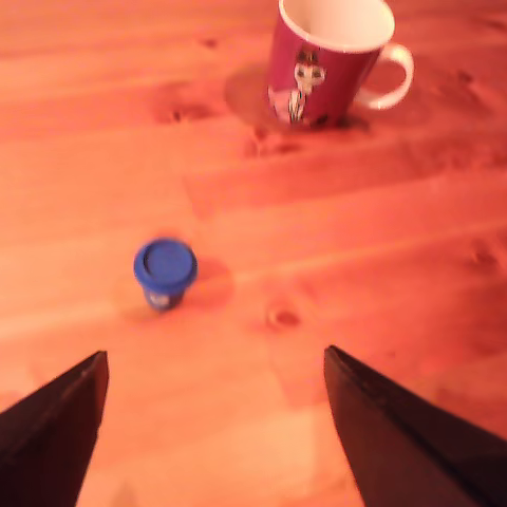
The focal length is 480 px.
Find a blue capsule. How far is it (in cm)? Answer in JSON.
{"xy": [164, 269], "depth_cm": 26.7}
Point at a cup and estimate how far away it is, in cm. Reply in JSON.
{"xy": [325, 58], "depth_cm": 32.3}
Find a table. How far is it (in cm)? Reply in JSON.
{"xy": [14, 190], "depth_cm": 33.4}
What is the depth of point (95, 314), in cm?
29.5
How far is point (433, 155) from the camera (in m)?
0.39
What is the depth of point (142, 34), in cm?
42.9
